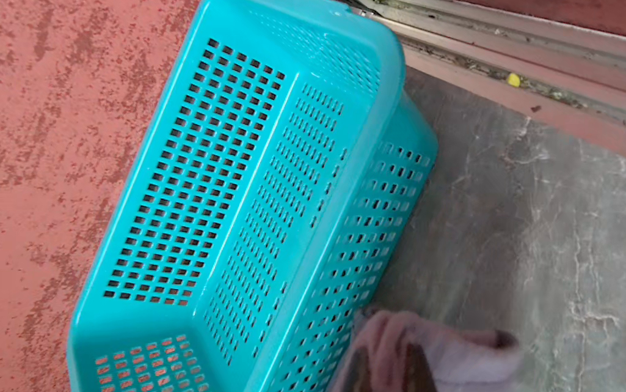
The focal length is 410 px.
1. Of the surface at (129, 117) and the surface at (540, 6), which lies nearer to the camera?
The surface at (540, 6).
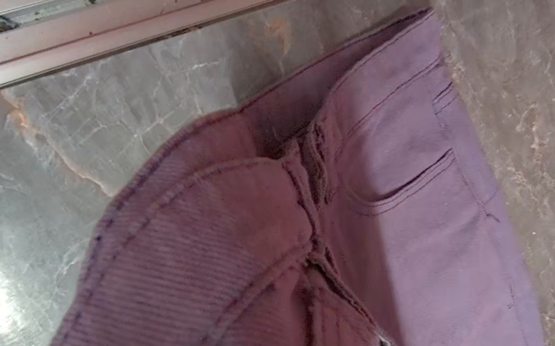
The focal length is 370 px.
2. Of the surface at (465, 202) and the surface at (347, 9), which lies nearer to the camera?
The surface at (347, 9).
